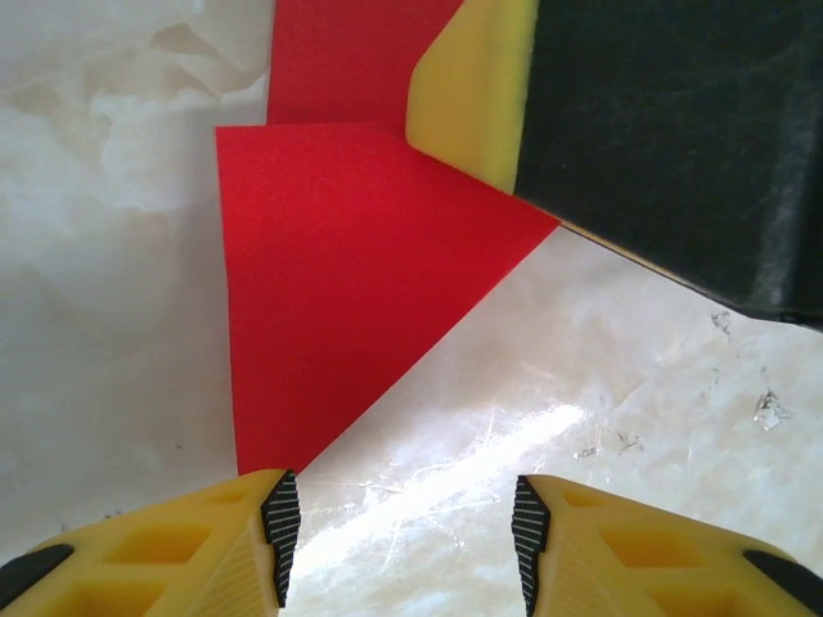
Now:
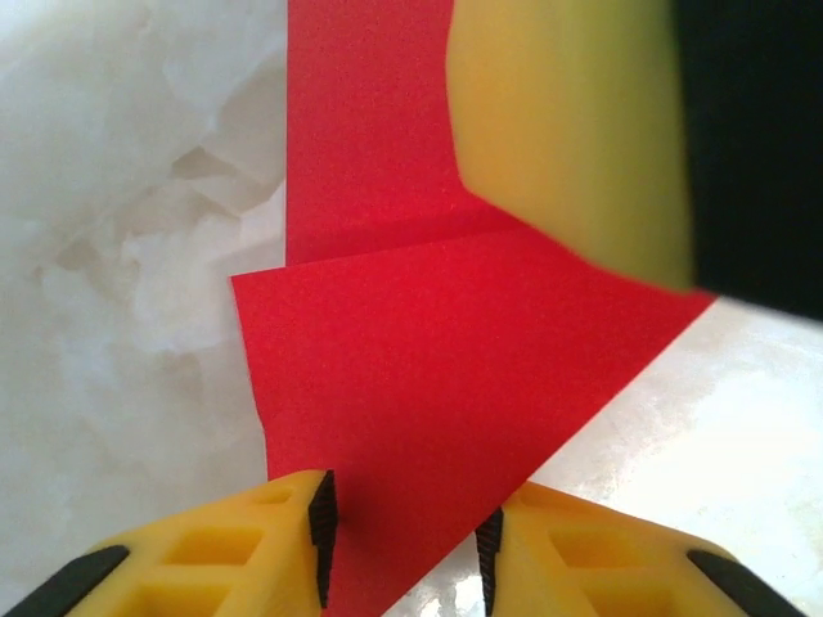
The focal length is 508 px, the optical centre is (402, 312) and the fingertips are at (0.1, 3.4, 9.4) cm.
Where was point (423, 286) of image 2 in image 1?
[381, 162]
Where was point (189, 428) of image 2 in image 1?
[151, 282]
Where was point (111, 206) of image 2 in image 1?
[83, 58]
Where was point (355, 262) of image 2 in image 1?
[329, 129]
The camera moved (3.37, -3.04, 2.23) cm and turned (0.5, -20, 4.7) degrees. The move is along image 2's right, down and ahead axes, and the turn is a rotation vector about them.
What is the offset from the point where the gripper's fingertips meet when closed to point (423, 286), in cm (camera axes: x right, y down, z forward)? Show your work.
Same point in image 1: (381, 162)
Lens distortion: small
Corrected for the turn = (381, 162) rotated by (-0.5, 20, -4.7) degrees = (550, 155)
Disparity in y = 155 - 286 = -131 px
Pixels from centre = 155 - 312 = -157 px
Depth = (focal length * move down - pixels from centre * move ahead) / disparity = (508 * (-3.04) - (-157) * 2.23) / (-131) = (-1544.32 - (-350.11)) / (-131) = -1194.21 / (-131) = 9.1 cm
Right of the camera = (x - centre x) * depth / focal length = (423 - 402) * 9.1 / 508 = 0.4 cm
Down from the camera = (y - centre y) * depth / focal length = (286 - 312) * 9.1 / 508 = -0.5 cm
Offset = (right, down, depth) - fingertips = (0.4, -0.5, 9.1) - (0.1, 3.4, 9.4) = (0.3, -3.9, -0.3) cm
Would the fingertips close on that exact spot? no
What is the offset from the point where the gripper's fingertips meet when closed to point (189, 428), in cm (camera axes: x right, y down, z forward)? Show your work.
Same point in image 1: (151, 282)
Lens distortion: small
Corrected for the turn = (151, 282) rotated by (-0.5, 20, -4.7) degrees = (345, 301)
Disparity in x = 345 - 189 = 156 px
Pixels from centre = 345 - 402 = -57 px
Depth = (focal length * move right - pixels from centre * move ahead) / disparity = (508 * 3.37 - (-57) * 2.23) / 156 = (1711.96 - (-127.11)) / 156 = 1839.07 / 156 = 11.8 cm
Right of the camera = (x - centre x) * depth / focal length = (189 - 402) * 11.8 / 508 = -4.9 cm
Down from the camera = (y - centre y) * depth / focal length = (428 - 312) * 11.8 / 508 = 2.7 cm
Offset = (right, down, depth) - fingertips = (-4.9, 2.7, 11.8) - (0.1, 3.4, 9.4) = (-5.0, -0.7, 2.4) cm
Would the fingertips close on that exact spot? no
